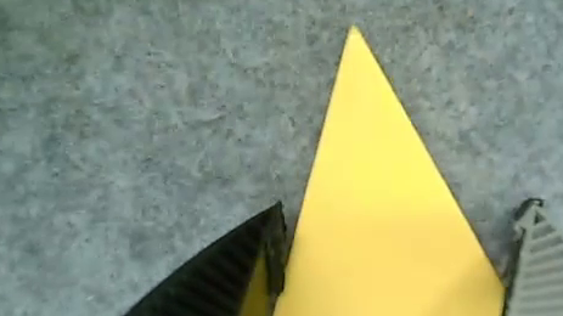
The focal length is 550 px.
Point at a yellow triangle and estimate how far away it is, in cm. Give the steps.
Pixel: (393, 283)
Edges: (297, 228), (499, 282)
Apparent span = √((499 - 297)² + (282 - 228)²) = 209 px
True span ≈ 4.5 cm
Depth = focal length × true span / apparent span = 550 × 4.5 / 209 = 11.8 cm
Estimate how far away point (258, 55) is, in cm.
11.9
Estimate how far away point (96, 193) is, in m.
0.128
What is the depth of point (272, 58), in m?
0.119
